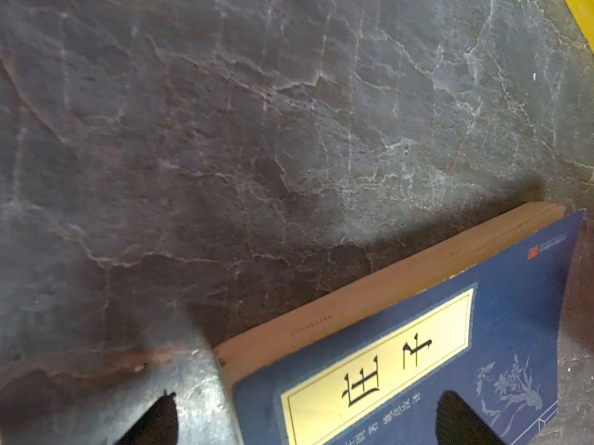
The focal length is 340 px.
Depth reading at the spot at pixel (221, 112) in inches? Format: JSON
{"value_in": 4.3}
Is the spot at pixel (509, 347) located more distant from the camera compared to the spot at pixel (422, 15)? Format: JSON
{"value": true}
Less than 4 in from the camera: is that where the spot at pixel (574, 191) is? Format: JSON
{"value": false}
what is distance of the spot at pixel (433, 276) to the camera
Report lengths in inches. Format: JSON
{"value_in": 5.2}
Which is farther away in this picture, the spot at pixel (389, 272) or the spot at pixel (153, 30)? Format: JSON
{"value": "spot at pixel (389, 272)"}
